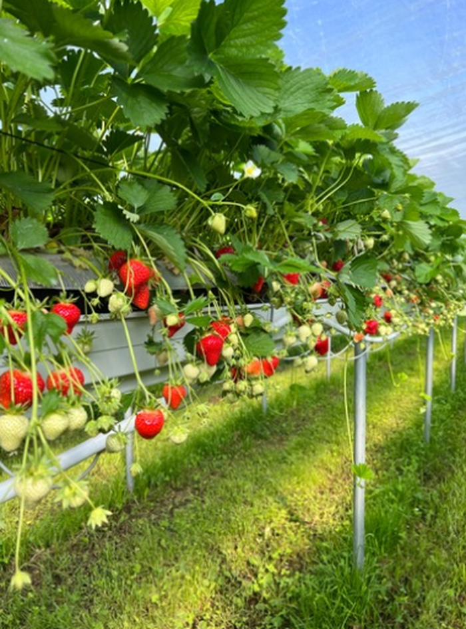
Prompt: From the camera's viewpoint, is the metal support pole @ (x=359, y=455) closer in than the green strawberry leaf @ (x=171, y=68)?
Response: Nope

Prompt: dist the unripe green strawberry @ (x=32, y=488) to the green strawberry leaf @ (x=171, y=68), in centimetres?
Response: 46.4

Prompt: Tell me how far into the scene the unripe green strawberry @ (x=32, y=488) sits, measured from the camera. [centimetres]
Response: 61.4

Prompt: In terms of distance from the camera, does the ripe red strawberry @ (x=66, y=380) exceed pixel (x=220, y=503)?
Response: Nope

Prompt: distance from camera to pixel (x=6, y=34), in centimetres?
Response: 61.2

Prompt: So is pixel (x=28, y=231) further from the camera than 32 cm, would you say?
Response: Yep

